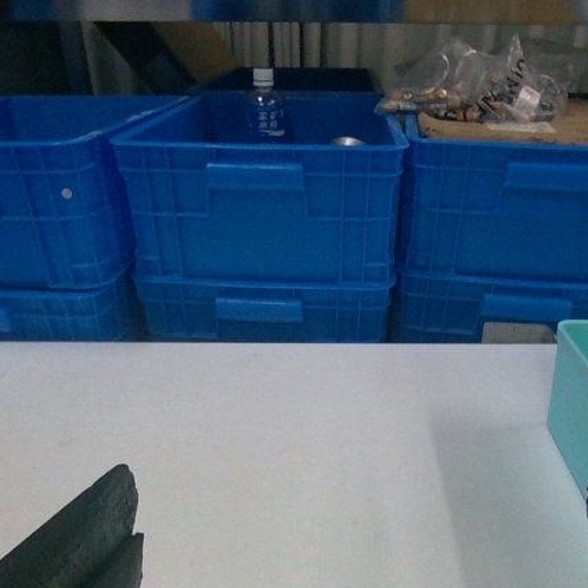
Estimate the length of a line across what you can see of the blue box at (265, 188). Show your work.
Real size ≈ 29.3 cm
Edges: (127, 187), (398, 190)
Apparent size = √((398 - 127)² + (190 - 187)²) = 271 px
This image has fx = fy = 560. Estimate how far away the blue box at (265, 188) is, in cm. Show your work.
Distance = focal length × real size / apparent size = 560 × 29.3 / 271 = 60.5 cm
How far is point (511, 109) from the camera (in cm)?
77.3
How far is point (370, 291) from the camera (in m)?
0.654
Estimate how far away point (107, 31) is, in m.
1.280
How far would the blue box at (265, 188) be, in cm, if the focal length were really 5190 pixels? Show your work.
Distance = focal length × real size / apparent size = 5190 × 29.3 / 271 = 561.1 cm
